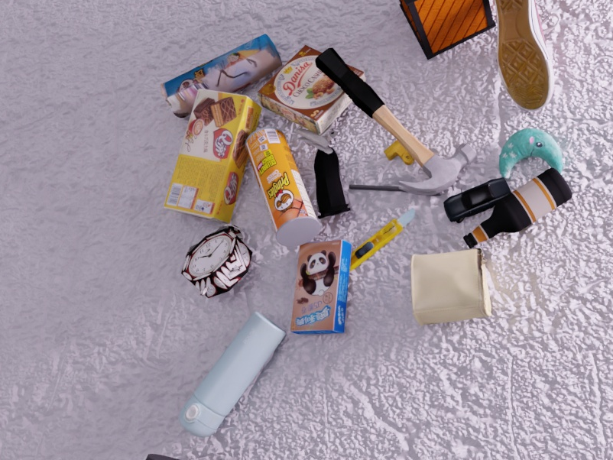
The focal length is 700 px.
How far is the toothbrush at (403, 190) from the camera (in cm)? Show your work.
Edges: (349, 185), (443, 192)
Physical span across the view ≈ 16.2 cm
Span in pixels = √((443 − 349)² + (192 − 185)²) = 94 px
Depth = focal length × physical span ÷ span in pixels = 700 × 16.2 ÷ 94 = 120.6 cm
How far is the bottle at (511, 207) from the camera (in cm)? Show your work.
Edges: (467, 244), (564, 179)
Physical span across the view ≈ 18.7 cm
Span in pixels = √((564 − 467)² + (244 − 179)²) = 117 px
Depth = focal length × physical span ÷ span in pixels = 700 × 18.7 ÷ 117 = 111.9 cm
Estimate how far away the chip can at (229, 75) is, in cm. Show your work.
Edges: (167, 103), (276, 48)
Physical span across the view ≈ 23.5 cm
Span in pixels = √((276 − 167)² + (103 − 48)²) = 122 px
Depth = focal length × physical span ÷ span in pixels = 700 × 23.5 ÷ 122 = 134.8 cm
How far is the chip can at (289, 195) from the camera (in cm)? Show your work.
Edges: (256, 130), (303, 244)
Physical span across the view ≈ 21.3 cm
Span in pixels = √((303 − 256)² + (244 − 130)²) = 123 px
Depth = focal length × physical span ÷ span in pixels = 700 × 21.3 ÷ 123 = 121.2 cm
